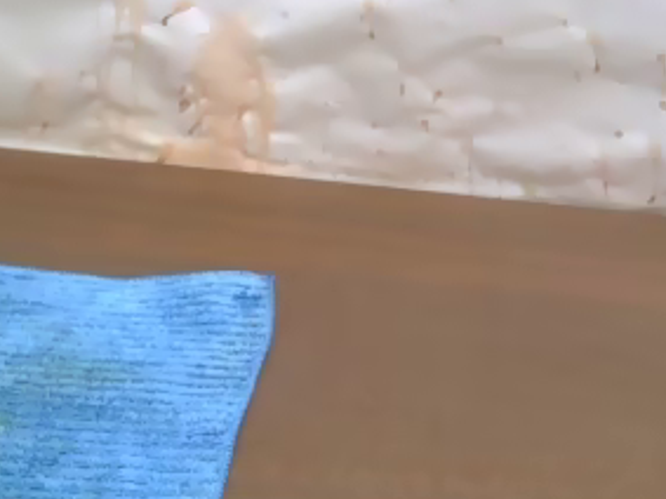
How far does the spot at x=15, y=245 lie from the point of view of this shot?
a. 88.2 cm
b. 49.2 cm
b
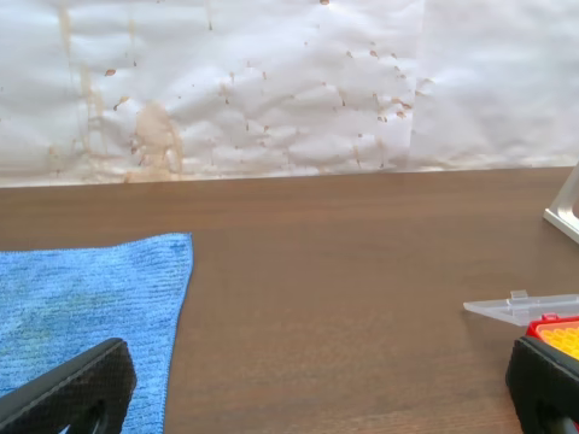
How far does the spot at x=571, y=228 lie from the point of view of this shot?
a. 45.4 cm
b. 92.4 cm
a
